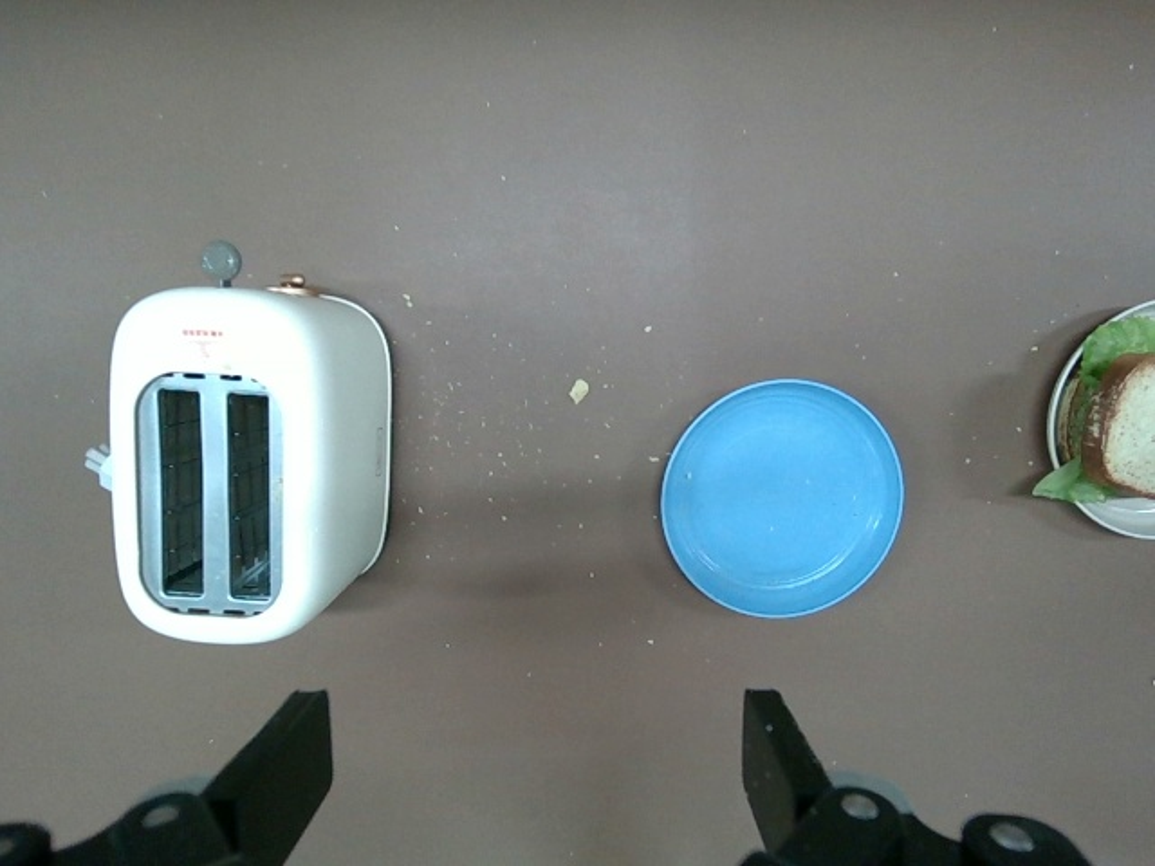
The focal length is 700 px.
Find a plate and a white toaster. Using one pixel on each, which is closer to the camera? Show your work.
Plate: pixel (784, 477), depth ~ 58.3 cm
White toaster: pixel (242, 469), depth ~ 43.5 cm
Depths: 43.5 < 58.3
Closer: white toaster
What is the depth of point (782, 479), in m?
0.584
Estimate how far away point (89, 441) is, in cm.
57.6
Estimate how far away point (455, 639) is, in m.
0.606
